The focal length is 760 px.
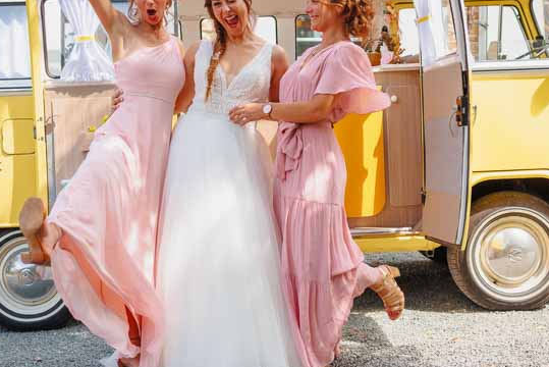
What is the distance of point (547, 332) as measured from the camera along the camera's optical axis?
15.5 feet

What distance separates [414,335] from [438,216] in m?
0.75

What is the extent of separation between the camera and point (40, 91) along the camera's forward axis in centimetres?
475

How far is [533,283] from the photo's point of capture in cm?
521

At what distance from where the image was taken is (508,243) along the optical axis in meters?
5.16

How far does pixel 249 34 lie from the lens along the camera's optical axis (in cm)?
384

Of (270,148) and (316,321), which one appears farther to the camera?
(270,148)

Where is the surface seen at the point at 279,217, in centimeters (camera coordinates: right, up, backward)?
(3, -17, -388)

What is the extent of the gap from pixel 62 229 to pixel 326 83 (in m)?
1.42

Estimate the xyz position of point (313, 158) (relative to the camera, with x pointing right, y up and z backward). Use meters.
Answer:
(0.19, 0.12, -3.80)

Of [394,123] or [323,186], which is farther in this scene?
[394,123]

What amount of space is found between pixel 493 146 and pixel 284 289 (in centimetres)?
206

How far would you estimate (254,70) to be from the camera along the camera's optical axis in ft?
12.4

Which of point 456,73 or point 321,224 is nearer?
point 321,224

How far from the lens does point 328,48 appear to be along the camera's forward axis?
3789 mm

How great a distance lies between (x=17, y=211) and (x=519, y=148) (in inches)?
130

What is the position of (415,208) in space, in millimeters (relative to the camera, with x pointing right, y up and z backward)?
(945, -167, -5172)

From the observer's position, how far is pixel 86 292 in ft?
11.6

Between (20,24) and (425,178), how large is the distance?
2918mm

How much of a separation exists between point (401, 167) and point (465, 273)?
0.83 meters

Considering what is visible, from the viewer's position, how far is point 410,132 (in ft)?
16.9
